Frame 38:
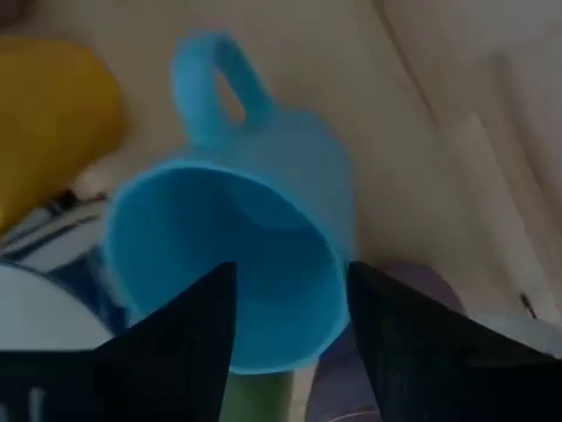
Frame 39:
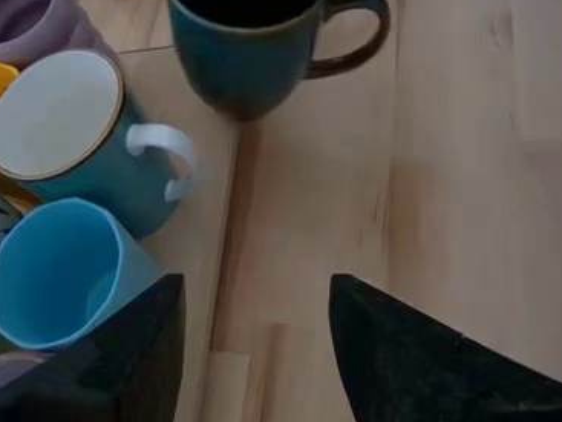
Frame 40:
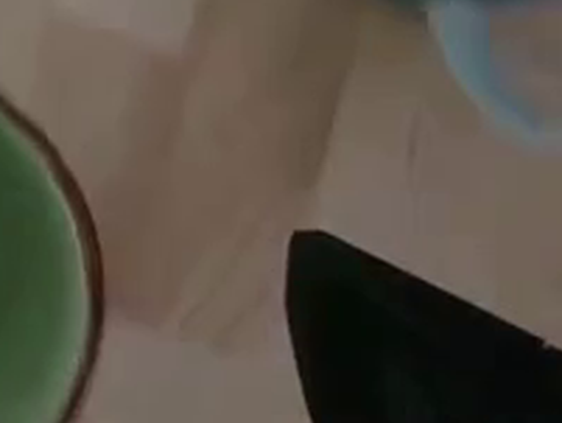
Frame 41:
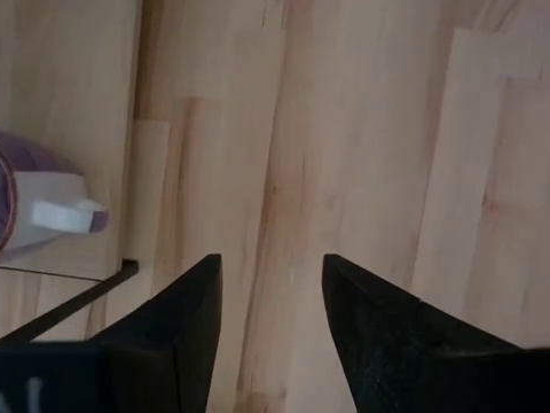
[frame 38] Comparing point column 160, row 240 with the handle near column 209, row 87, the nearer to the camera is the handle near column 209, row 87.
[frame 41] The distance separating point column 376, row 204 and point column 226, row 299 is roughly 16cm.
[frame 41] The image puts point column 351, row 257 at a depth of 33cm.
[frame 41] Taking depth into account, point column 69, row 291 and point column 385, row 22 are 37cm apart.
